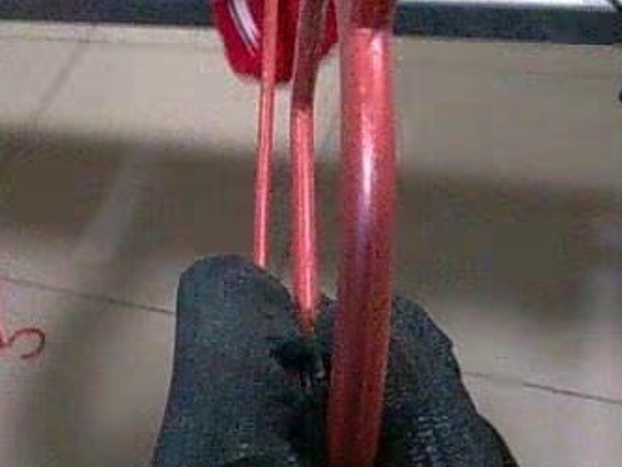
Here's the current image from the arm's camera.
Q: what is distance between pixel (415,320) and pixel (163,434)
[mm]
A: The distance is about 29 millimetres.
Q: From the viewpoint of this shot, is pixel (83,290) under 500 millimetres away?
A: No
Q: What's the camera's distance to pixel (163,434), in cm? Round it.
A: Roughly 6 centimetres from the viewpoint.
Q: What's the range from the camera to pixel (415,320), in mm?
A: Around 78 millimetres.
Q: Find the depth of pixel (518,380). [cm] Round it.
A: It's roughly 90 centimetres from the lens.
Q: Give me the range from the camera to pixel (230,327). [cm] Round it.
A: Maybe 7 centimetres.
